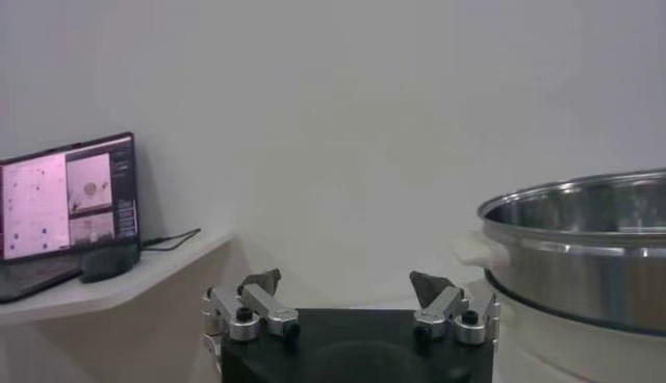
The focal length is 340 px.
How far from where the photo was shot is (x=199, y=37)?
0.72 meters

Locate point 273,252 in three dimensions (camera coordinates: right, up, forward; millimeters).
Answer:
(-133, -129, 743)

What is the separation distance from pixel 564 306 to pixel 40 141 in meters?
1.06

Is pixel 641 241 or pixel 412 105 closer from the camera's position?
pixel 641 241

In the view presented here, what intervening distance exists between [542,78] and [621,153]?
0.635ft

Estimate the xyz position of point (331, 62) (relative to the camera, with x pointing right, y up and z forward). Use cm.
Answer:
(-0.6, 25.9, 68.1)

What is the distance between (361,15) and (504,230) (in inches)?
20.50

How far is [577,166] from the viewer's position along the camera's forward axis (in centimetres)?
62.1

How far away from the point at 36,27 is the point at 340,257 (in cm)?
87.0

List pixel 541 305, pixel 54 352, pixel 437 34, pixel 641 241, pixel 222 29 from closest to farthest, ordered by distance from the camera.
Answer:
pixel 641 241 < pixel 541 305 < pixel 437 34 < pixel 222 29 < pixel 54 352

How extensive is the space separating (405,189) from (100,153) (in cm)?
66.7

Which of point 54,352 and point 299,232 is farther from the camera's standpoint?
point 54,352

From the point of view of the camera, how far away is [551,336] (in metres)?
0.29

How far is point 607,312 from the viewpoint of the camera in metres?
0.25

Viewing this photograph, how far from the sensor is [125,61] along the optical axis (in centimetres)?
75.6

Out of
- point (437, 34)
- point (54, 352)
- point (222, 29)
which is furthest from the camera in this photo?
point (54, 352)

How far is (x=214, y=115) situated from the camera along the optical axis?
28.88 inches

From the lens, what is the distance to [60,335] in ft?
2.76

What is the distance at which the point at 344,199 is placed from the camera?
27.78 inches

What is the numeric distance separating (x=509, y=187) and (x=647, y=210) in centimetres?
23.6

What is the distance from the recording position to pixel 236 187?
0.74 meters

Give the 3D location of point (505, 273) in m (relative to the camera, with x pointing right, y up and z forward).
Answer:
(0.165, -0.077, 0.329)

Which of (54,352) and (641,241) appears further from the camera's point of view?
(54,352)
